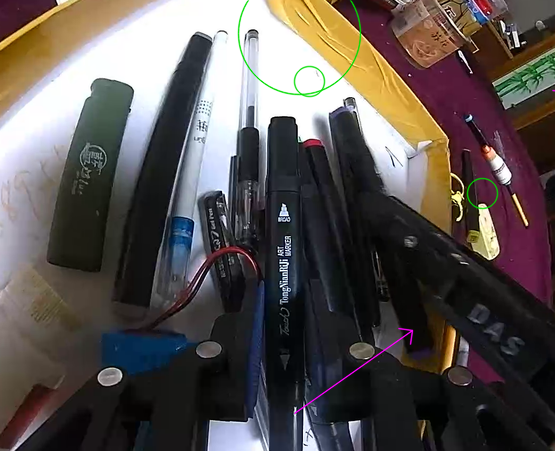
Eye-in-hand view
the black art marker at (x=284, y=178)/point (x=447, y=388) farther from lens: black art marker at (x=284, y=178)
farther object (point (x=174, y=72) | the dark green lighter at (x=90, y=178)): point (x=174, y=72)
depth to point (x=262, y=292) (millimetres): 113
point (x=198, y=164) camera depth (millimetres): 138
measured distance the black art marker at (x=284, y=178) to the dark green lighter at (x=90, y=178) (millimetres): 77
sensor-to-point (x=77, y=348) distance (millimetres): 93
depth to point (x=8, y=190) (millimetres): 88
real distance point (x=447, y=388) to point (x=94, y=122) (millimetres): 145
